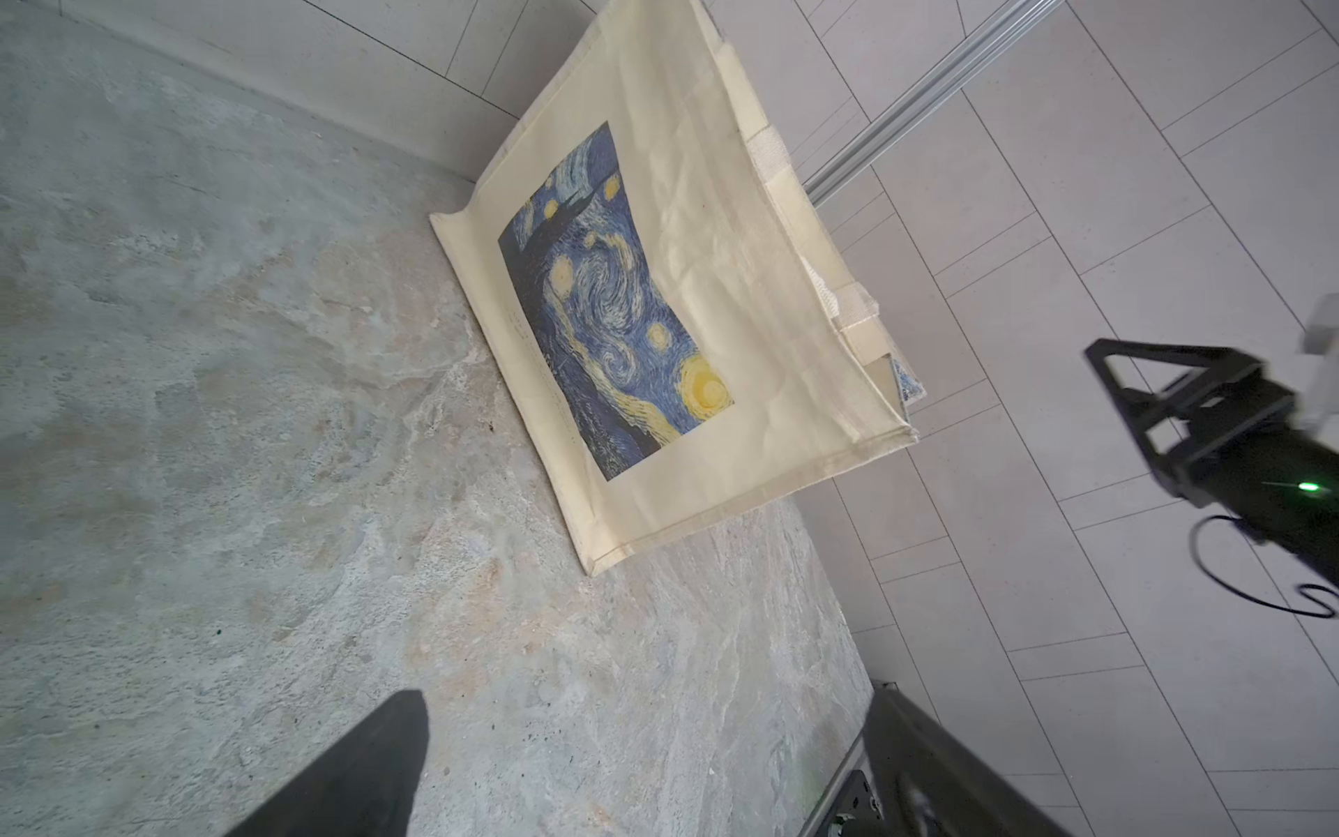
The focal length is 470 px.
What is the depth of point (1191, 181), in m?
0.510
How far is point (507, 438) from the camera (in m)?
0.408
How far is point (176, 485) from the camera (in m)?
0.249
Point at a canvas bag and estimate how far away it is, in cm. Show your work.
Pixel: (708, 376)
Edges: (568, 58), (764, 503)
Apparent size = √((764 - 568)² + (503 - 58)²) = 486 px
True size ≈ 32.5 cm
Distance = focal length · true size / apparent size = 470 · 32.5 / 486 = 31.4 cm
